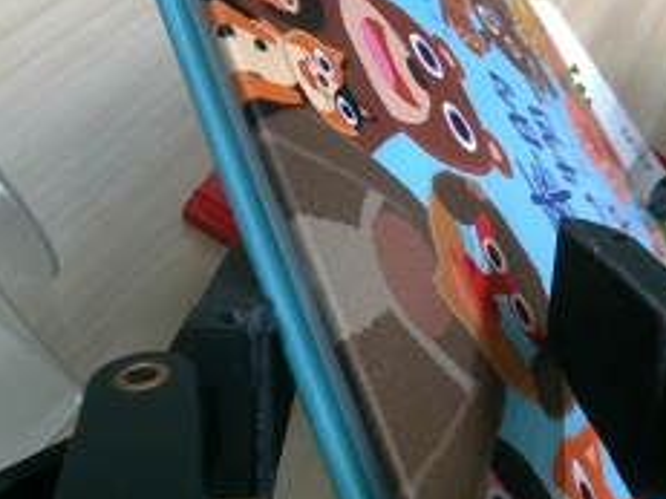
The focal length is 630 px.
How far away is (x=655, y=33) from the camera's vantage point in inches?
14.90

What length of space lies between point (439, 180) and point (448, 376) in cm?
4.7

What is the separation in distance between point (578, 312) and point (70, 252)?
0.190 m

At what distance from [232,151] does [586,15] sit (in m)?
0.354

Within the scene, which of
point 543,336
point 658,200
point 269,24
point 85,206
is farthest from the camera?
point 658,200

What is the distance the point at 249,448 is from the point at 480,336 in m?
0.040

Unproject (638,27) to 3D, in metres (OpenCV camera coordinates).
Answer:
(0.192, -0.140, 0.375)

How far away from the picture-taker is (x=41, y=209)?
23.4 centimetres

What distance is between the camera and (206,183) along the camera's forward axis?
0.243 meters

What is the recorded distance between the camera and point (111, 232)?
0.237m

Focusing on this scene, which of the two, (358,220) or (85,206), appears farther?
(85,206)

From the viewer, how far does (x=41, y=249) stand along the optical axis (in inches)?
3.76

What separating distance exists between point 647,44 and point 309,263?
380 mm

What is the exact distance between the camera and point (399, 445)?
0.226ft

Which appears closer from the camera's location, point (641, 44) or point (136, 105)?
point (136, 105)

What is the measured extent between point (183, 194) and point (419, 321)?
0.183m

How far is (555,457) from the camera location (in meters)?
0.096

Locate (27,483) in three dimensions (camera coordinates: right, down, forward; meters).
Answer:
(-0.030, 0.023, 0.064)

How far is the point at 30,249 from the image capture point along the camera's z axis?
0.100m

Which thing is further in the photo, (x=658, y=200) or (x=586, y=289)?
(x=658, y=200)

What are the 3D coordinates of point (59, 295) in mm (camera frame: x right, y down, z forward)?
(-95, 16, 224)

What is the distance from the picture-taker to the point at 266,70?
8.4 cm

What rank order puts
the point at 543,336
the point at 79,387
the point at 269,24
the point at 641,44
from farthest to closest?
the point at 641,44 → the point at 79,387 → the point at 543,336 → the point at 269,24
